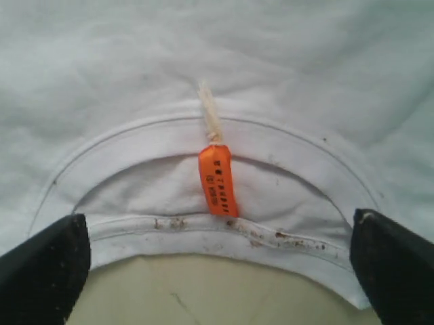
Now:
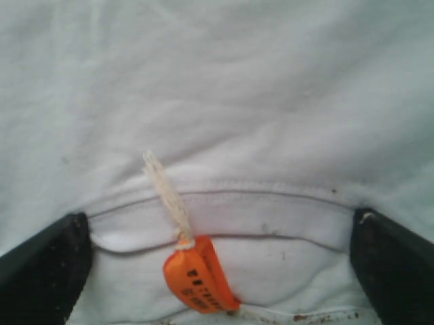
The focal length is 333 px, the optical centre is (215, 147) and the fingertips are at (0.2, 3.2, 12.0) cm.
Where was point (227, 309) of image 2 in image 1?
[229, 213]
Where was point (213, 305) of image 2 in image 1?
[222, 201]
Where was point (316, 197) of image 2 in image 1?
[311, 141]
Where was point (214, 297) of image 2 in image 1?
[225, 192]
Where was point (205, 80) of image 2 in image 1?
[252, 40]
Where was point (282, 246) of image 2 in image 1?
[279, 176]
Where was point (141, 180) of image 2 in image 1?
[193, 102]
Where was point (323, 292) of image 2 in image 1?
[301, 220]
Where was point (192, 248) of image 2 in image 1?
[221, 145]
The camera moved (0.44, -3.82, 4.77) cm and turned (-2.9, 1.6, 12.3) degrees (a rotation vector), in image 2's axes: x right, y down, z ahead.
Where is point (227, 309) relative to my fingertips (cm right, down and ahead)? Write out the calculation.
Match in image 1: (229, 213)
Lens distortion: small
With the camera's turn undone = (229, 213) rotated by (2.9, -1.6, -12.3) degrees = (231, 192)
Disparity in y = 192 - 309 = -117 px
Pixels from centre = 192 - 147 = 45 px
Depth = (focal length × move down - pixels from centre × move ahead) / disparity = (333 × (-3.82) - 45 × 4.77) / (-117) = (-1272.06 - 214.65) / (-117) = -1486.71 / (-117) = 12.7 cm
Right of the camera = (x - centre x) × depth / focal length = (227 - 215) × 12.7 / 333 = 0.5 cm
Down from the camera = (y - centre y) × depth / focal length = (309 - 147) × 12.7 / 333 = 6.2 cm
Offset = (right, down, depth) - fingertips = (0.5, 6.2, 12.7) - (0.2, 3.2, 12.0) = (0.3, 3.0, 0.7) cm
Between the fingers? no
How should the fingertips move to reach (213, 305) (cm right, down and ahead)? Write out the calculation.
Match in image 1: (222, 201)
Lens distortion: small
With the camera's turn undone = (222, 201) rotated by (2.9, -1.6, -12.3) degrees = (222, 182)
Disparity in y = 182 - 305 = -123 px
Pixels from centre = 182 - 147 = 35 px
Depth = (focal length × move down - pixels from centre × move ahead) / disparity = (333 × (-3.82) - 35 × 4.77) / (-123) = (-1272.06 - 166.95) / (-123) = -1439.01 / (-123) = 11.7 cm
Right of the camera = (x - centre x) × depth / focal length = (213 - 215) × 11.7 / 333 = -0.1 cm
Down from the camera = (y - centre y) × depth / focal length = (305 - 147) × 11.7 / 333 = 5.6 cm
Offset = (right, down, depth) - fingertips = (-0.1, 5.6, 11.7) - (0.2, 3.2, 12.0) = (-0.3, 2.4, -0.3) cm
Between the fingers? no
